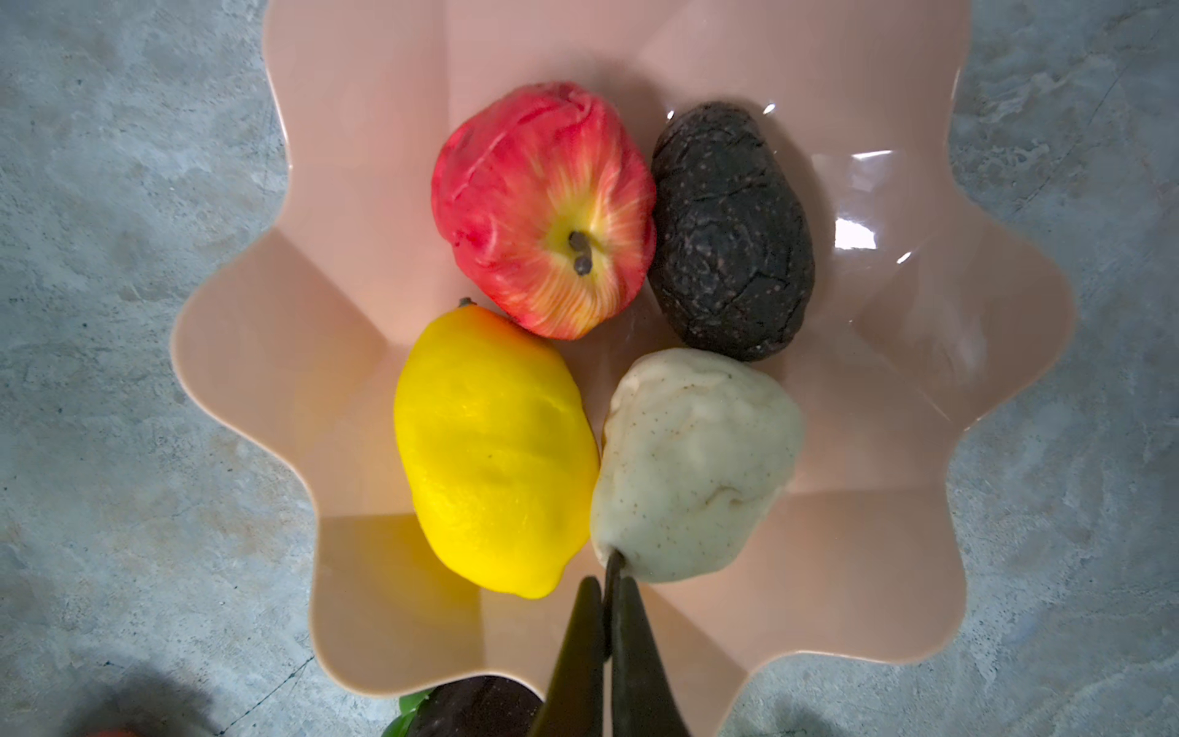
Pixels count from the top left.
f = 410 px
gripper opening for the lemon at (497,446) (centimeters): 5
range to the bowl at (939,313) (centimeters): 14
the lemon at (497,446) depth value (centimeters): 11
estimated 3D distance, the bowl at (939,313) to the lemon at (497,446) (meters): 0.15
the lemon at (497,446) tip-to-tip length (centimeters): 9
